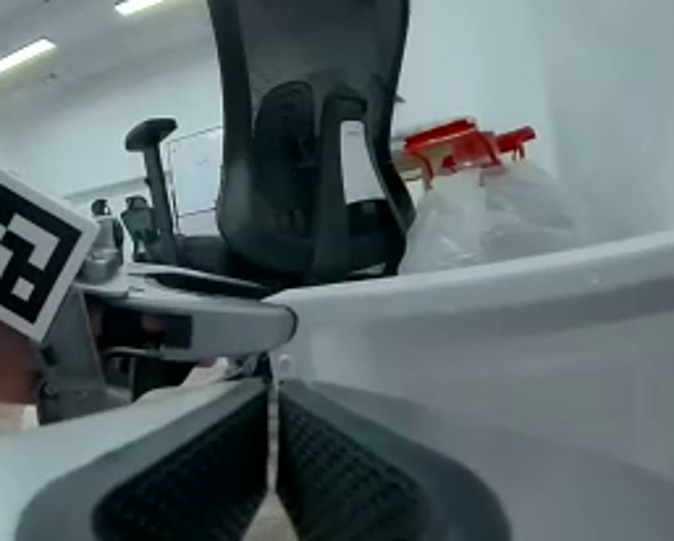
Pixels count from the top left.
From the viewpoint of this photo, point x=289, y=311 is 243 millimetres away.
Out of point x=9, y=77 and point x=504, y=177, the one further from the camera is point x=9, y=77.
The depth of point x=208, y=497 is 92 millimetres.
Of point x=1, y=6 and point x=316, y=17, the one farther from the camera is point x=1, y=6.
Point x=268, y=345 lies at roughly 239 millimetres from the camera.
Straight-line distance, point x=1, y=6 to point x=208, y=497: 5108 millimetres.
The distance separating point x=289, y=311 and point x=316, y=17 is roughly 639 millimetres.
